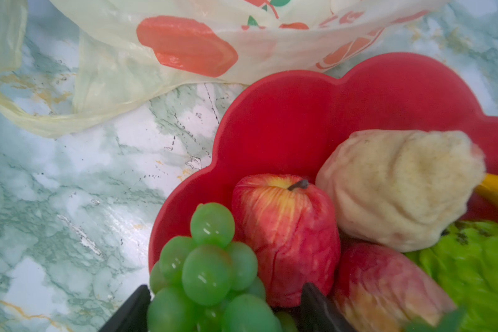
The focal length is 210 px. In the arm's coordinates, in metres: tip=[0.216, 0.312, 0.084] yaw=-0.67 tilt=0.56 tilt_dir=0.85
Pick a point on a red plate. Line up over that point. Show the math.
Red plate: at (288, 120)
Where the gripper would land: (218, 253)
Error right in the picture ≈ 0.046 m
Error up in the picture ≈ 0.089 m
Picture right, in the arm's axes = (cos(yaw), sin(yaw)) = (cos(-0.67), sin(-0.67)) = (0.784, -0.621)
Picture up, in the arm's axes = (-sin(yaw), cos(yaw)) = (0.621, 0.784)
Move = error right · picture right + error up · picture up = 0.046 · (0.784, -0.621) + 0.089 · (0.621, 0.784) = (0.091, 0.041) m
New position = tip + move = (0.216, 0.312) + (0.091, 0.041) = (0.307, 0.353) m
Length of the move = √(0.091² + 0.041²) = 0.100 m
Lined up before moving (within 0.02 m)? 0.100 ≥ 0.02, so no
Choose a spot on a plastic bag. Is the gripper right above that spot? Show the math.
Plastic bag: at (158, 41)
Where the gripper would land: (218, 253)
Error right in the picture ≈ -0.037 m
Error up in the picture ≈ 0.129 m
Picture right, in the arm's axes = (cos(yaw), sin(yaw)) = (cos(-0.67), sin(-0.67)) = (0.784, -0.621)
Picture up, in the arm's axes = (-sin(yaw), cos(yaw)) = (0.621, 0.784)
Move = error right · picture right + error up · picture up = -0.037 · (0.784, -0.621) + 0.129 · (0.621, 0.784) = (0.051, 0.124) m
New position = tip + move = (0.216, 0.312) + (0.051, 0.124) = (0.267, 0.436) m
Length of the move = √(0.051² + 0.124²) = 0.134 m
Lined up (within 0.02 m)? 0.134 ≥ 0.02, so no
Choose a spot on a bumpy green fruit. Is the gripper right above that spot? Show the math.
Bumpy green fruit: at (466, 262)
Where the gripper would land: (218, 253)
Error right in the picture ≈ 0.129 m
Error up in the picture ≈ 0.010 m (measured parallel to the ground, though from here the point appears below the landing spot)
Picture right, in the arm's axes = (cos(yaw), sin(yaw)) = (cos(-0.67), sin(-0.67)) = (0.784, -0.621)
Picture up, in the arm's axes = (-sin(yaw), cos(yaw)) = (0.621, 0.784)
Move = error right · picture right + error up · picture up = 0.129 · (0.784, -0.621) + 0.010 · (0.621, 0.784) = (0.107, -0.072) m
New position = tip + move = (0.216, 0.312) + (0.107, -0.072) = (0.323, 0.240) m
Length of the move = √(0.107² + (-0.072)²) = 0.129 m
Lined up (within 0.02 m)? 0.129 ≥ 0.02, so no
